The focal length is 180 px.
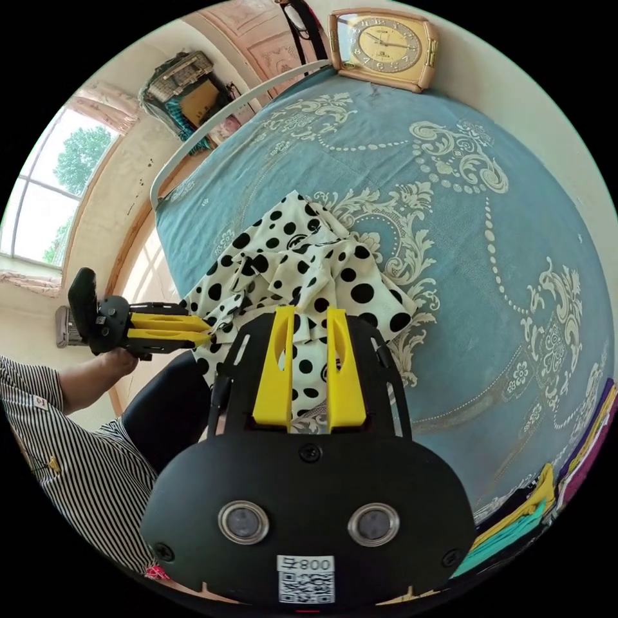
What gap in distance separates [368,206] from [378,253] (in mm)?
95

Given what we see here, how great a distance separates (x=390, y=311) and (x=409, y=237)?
14.3 centimetres

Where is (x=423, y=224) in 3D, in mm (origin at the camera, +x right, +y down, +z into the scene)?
(190, -150, 249)

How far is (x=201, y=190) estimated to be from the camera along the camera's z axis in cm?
41.9

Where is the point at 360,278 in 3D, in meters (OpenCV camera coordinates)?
(0.068, -0.049, 0.240)

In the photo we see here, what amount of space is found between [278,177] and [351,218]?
0.698 feet

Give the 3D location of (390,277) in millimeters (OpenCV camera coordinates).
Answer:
(123, -56, 262)

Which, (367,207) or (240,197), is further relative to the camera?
(240,197)

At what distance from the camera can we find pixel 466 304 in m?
0.221

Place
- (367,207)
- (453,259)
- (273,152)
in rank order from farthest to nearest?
1. (273,152)
2. (367,207)
3. (453,259)

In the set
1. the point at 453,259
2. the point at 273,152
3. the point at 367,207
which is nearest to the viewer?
the point at 453,259

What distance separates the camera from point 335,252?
0.239m

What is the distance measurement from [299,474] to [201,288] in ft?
1.198

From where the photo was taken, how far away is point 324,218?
27.3 cm

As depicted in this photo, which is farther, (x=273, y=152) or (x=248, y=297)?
(x=273, y=152)

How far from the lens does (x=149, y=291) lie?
1.564 metres

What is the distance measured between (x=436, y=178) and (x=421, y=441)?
476 mm

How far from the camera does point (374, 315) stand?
0.223 metres

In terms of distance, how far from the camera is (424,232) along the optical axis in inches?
9.76

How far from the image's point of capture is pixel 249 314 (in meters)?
0.286

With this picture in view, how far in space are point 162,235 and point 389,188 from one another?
68.6 cm

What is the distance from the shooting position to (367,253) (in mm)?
238

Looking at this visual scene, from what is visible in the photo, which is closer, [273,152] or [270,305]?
[270,305]
